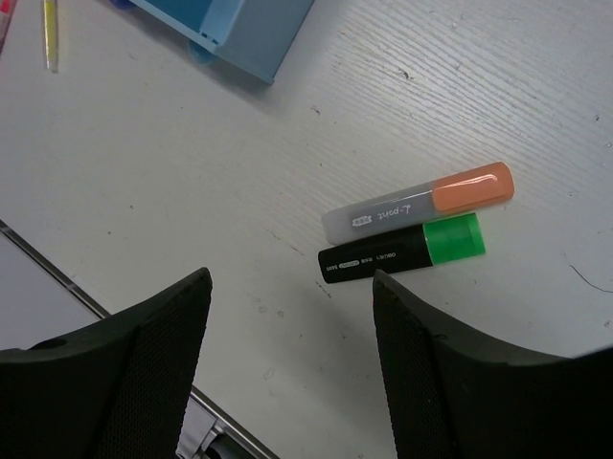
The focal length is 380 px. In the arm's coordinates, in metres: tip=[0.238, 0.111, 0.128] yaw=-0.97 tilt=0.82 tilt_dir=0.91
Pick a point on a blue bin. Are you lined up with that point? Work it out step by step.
Blue bin: at (250, 33)
Spot straight below the gripper: (348, 243)
Gap right in the image ~ -0.049 m
Gap up in the image ~ 0.122 m
Image right, in the arm's axes = (cos(yaw), sin(yaw)) = (cos(-0.97), sin(-0.97)) = (0.565, -0.825)
Image up, in the arm's axes = (-sin(yaw), cos(yaw)) = (0.825, 0.565)
Move = gap right * image right + gap up * image up = -0.049 * (0.565, -0.825) + 0.122 * (0.825, 0.565) = (0.073, 0.109) m
Target = tip + move = (0.238, 0.111) + (0.073, 0.109) = (0.311, 0.220) m
Distance to move = sqrt(0.073**2 + 0.109**2) = 0.131 m
Lined up (within 0.02 m)? 0.131 >= 0.02, so no
